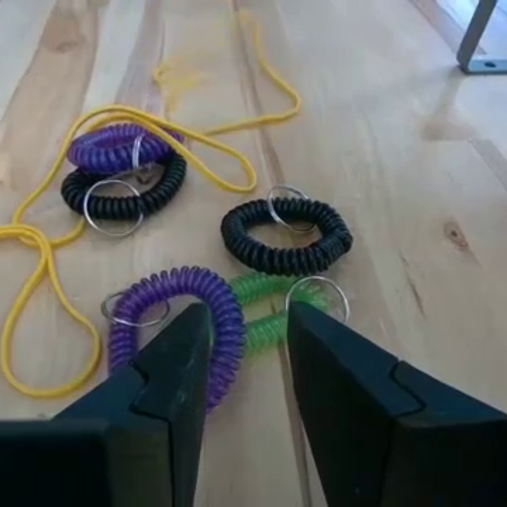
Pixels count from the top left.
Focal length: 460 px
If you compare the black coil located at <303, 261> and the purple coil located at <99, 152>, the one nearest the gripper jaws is the black coil.
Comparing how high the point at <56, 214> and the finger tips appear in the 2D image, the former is higher.
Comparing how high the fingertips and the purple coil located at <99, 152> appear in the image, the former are lower.
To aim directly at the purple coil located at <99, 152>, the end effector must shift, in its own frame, up.
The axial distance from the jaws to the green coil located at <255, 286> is 5.8 cm.
